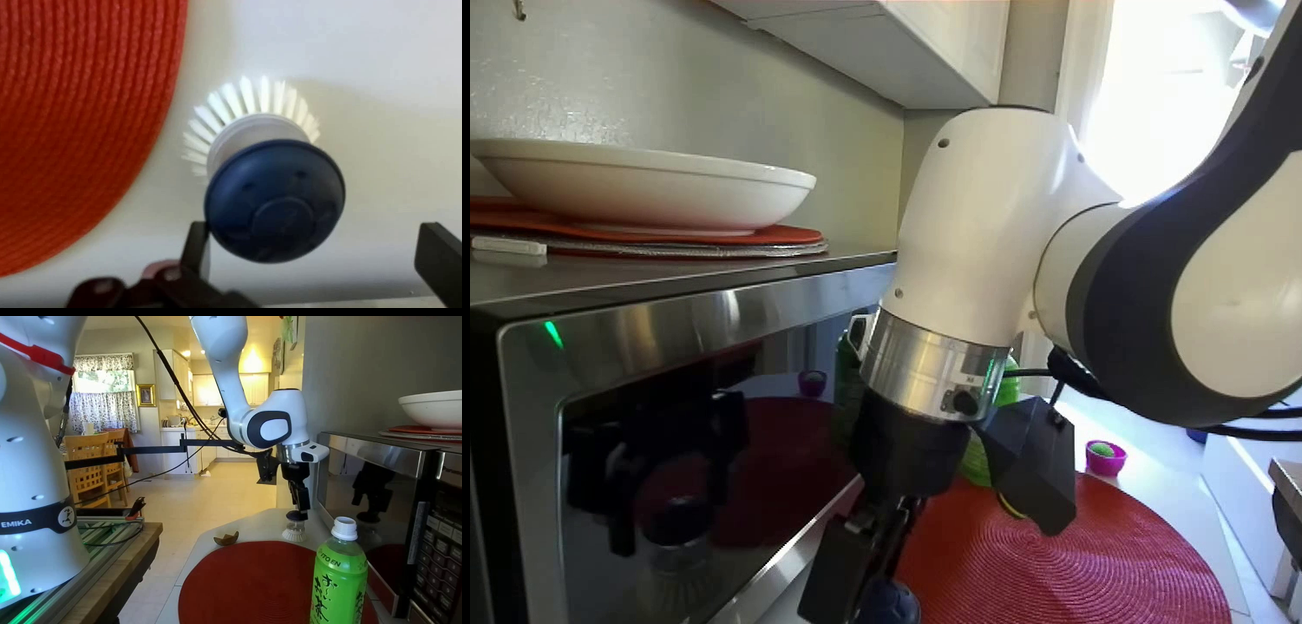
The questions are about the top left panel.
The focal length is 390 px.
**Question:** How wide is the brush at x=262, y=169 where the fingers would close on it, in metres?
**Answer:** 0.046 metres

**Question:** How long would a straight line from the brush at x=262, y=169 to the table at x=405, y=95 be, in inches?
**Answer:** 4.6 inches

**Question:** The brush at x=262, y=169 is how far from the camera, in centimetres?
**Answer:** 14.0 centimetres

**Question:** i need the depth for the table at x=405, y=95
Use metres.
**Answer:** 0.212 metres

